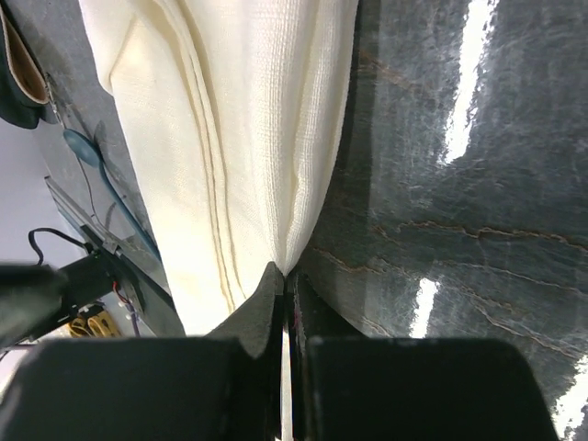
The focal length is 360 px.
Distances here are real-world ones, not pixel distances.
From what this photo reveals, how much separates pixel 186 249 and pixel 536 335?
191mm

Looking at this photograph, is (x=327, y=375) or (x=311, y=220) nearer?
(x=327, y=375)

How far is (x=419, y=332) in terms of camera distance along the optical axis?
5.33 inches

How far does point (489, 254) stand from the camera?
102mm

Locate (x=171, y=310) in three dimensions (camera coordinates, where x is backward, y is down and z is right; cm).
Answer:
(-39.6, 9.8, -13.4)

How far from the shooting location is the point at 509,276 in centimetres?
10.0

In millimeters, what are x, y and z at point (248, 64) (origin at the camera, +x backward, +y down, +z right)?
(-110, -48, -13)

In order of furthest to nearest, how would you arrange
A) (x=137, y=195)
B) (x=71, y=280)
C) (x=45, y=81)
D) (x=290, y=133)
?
1. (x=71, y=280)
2. (x=45, y=81)
3. (x=137, y=195)
4. (x=290, y=133)

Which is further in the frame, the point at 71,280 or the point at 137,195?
the point at 71,280

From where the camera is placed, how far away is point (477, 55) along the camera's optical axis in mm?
84

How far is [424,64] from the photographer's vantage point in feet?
0.306

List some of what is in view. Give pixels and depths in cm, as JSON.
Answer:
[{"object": "blue spoon", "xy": [81, 147], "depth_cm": 34.2}]

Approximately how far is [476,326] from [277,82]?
99 millimetres

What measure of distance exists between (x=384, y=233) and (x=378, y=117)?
41mm

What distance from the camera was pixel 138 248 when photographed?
15.33 inches

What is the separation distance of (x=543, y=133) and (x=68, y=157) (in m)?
0.515

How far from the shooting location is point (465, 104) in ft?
0.296

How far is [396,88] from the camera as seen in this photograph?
0.101 m
